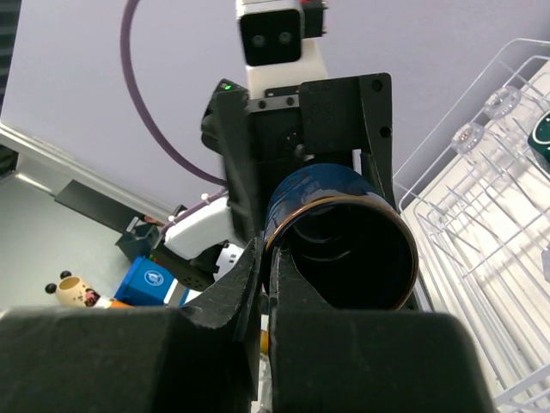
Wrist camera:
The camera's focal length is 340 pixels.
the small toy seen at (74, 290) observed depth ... 2428mm.
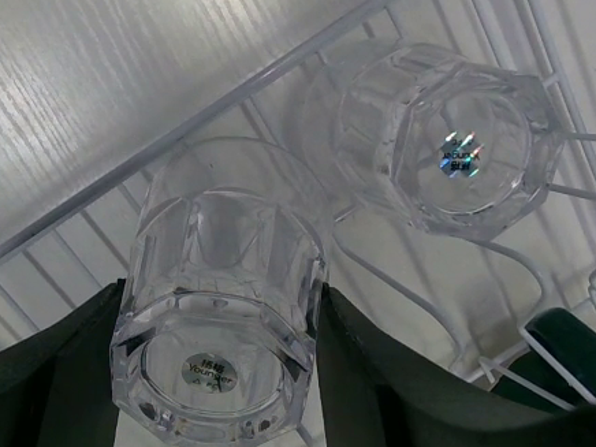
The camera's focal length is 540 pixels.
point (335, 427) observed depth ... 118mm.
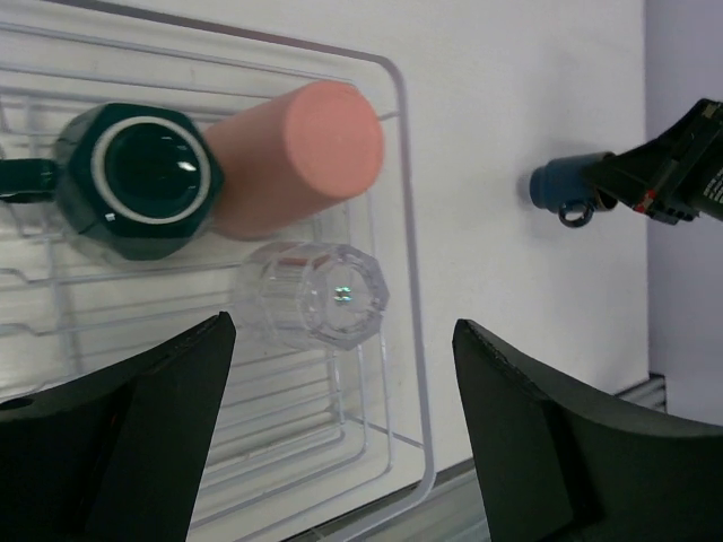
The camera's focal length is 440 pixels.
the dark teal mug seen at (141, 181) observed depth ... 188mm.
